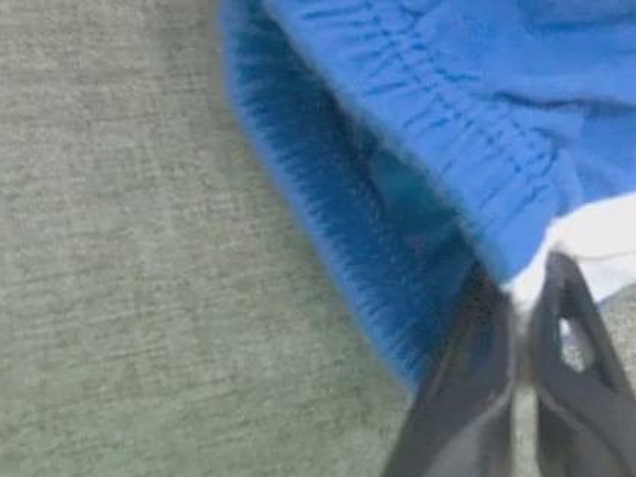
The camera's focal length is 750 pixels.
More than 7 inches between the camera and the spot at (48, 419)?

no

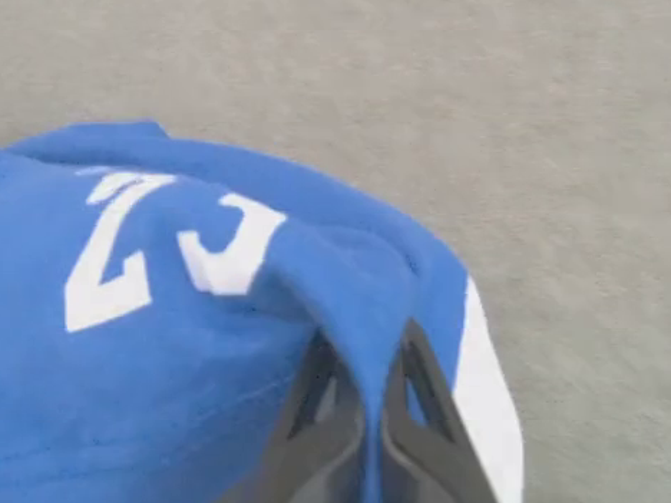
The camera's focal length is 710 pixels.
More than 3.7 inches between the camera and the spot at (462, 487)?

no

